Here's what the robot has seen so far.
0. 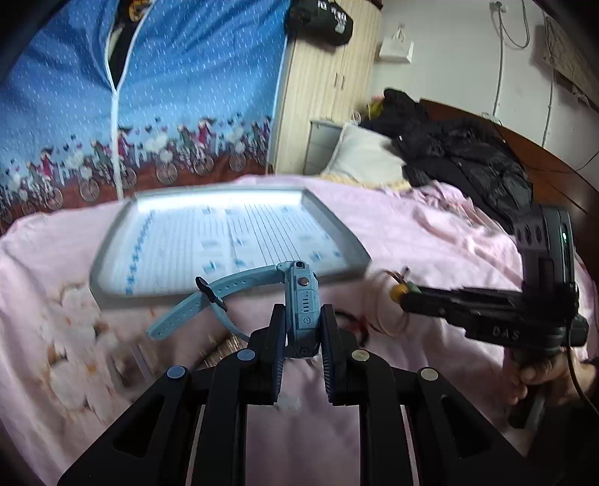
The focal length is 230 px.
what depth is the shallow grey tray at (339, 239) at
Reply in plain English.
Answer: Looks like 362 mm.
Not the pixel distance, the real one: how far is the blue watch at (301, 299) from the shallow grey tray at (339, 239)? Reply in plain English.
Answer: About 253 mm apart.
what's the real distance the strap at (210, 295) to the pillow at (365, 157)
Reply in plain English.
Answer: About 866 mm.
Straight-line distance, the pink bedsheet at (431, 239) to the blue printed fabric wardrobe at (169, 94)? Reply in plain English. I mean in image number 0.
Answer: 996 mm or so.
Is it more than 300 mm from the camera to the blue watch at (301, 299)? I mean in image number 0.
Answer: no
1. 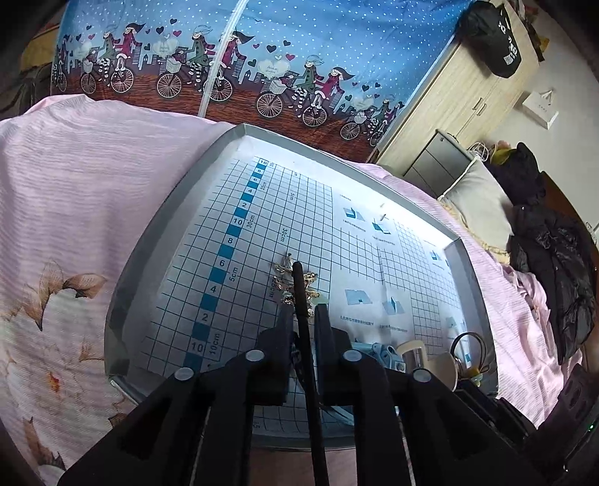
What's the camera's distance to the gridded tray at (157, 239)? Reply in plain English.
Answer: 116 mm from the camera.
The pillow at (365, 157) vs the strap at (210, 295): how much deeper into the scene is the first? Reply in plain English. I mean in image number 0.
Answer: It's 692 mm farther away.
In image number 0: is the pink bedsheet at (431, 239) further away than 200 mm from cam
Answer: yes
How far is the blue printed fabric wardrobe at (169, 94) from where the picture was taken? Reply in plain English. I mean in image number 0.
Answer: 624 mm from the camera.
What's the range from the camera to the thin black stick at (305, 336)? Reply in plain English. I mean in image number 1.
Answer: I'd say 117 mm.
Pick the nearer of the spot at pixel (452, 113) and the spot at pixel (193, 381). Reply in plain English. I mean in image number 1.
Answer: The spot at pixel (193, 381) is in front.
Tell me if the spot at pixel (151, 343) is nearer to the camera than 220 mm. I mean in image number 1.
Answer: yes
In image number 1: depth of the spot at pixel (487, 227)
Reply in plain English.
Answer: 590 mm or so.
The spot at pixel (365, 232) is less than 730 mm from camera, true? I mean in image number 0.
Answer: yes
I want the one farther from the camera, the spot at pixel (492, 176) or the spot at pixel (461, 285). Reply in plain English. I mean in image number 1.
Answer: The spot at pixel (492, 176) is further away.
